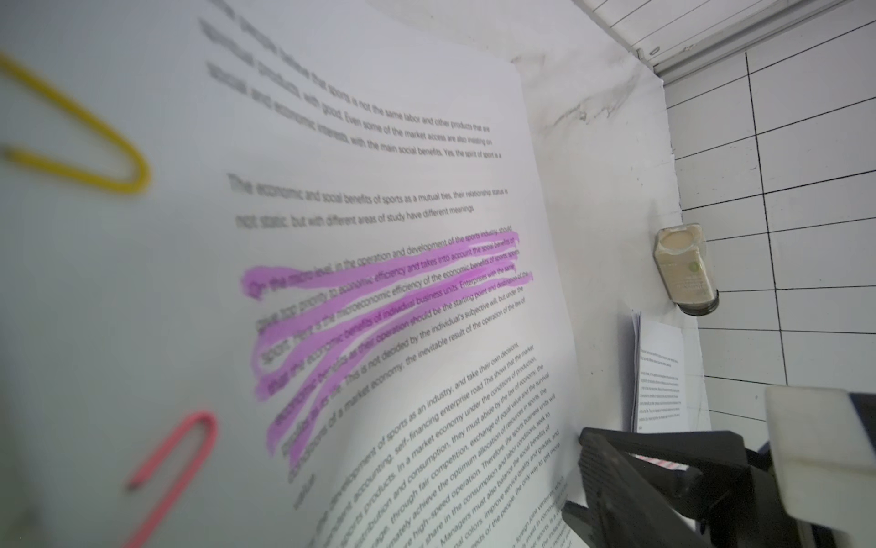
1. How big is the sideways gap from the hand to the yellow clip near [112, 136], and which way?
0.075 m left
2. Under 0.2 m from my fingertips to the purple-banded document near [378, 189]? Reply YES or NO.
YES
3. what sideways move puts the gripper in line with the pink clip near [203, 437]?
0.061 m left
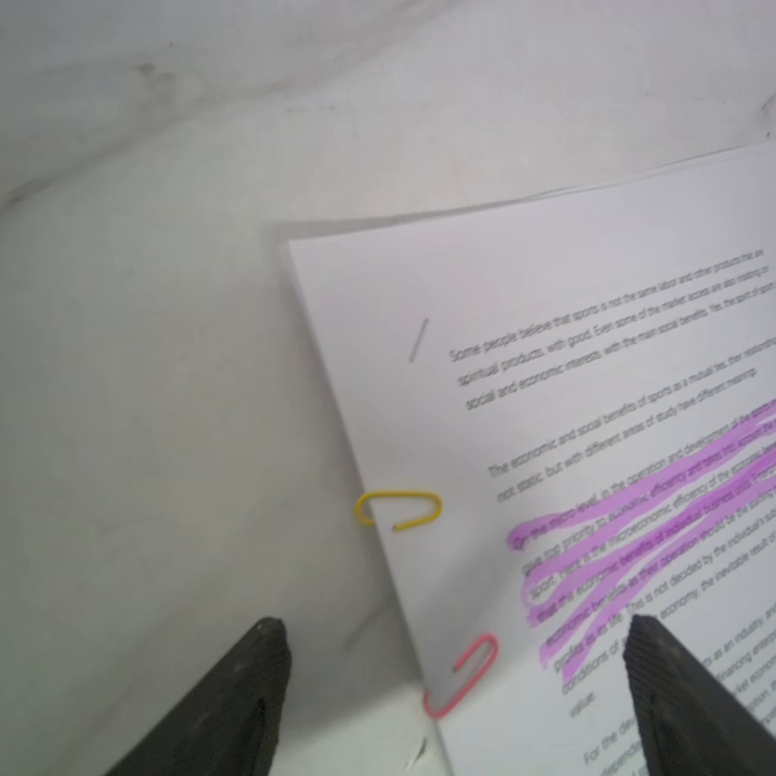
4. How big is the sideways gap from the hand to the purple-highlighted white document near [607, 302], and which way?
0.052 m right
